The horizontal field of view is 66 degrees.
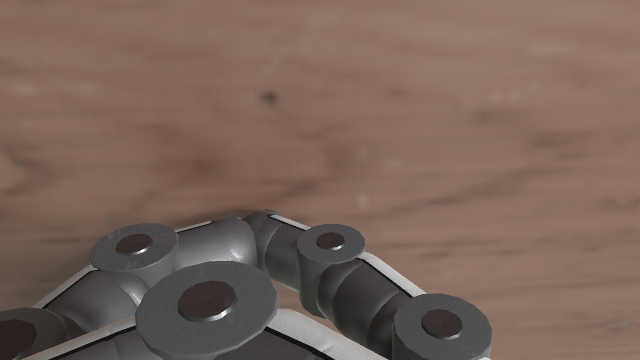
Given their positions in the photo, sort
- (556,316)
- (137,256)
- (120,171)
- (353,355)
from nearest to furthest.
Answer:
1. (353,355)
2. (137,256)
3. (120,171)
4. (556,316)

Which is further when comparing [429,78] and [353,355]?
[429,78]

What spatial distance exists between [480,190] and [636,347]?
9.7 cm

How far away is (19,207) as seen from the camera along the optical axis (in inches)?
5.31

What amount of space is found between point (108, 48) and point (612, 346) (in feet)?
0.61

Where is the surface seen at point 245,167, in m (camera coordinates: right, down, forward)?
(-0.019, -0.003, 0.129)

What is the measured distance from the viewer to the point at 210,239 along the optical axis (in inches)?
4.56

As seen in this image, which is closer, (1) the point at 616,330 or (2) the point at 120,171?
(2) the point at 120,171

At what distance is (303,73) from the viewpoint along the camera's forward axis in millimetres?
114

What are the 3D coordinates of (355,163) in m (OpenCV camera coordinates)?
(0.009, -0.004, 0.128)

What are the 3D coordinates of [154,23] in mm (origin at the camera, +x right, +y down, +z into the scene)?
(-36, -34, 107)

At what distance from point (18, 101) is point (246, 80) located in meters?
0.05

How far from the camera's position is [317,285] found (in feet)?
0.35

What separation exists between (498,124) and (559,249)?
0.05m

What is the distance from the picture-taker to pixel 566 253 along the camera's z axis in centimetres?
14.8

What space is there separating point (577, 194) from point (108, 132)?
0.407ft

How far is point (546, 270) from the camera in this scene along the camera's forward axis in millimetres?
152

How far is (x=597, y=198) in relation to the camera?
0.447 ft

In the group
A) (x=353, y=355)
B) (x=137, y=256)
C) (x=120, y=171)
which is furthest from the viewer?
(x=120, y=171)

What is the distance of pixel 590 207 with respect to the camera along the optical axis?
138 mm

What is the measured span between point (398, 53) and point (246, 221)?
55mm

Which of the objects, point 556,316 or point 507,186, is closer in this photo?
point 507,186

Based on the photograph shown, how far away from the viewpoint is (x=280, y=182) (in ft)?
0.43
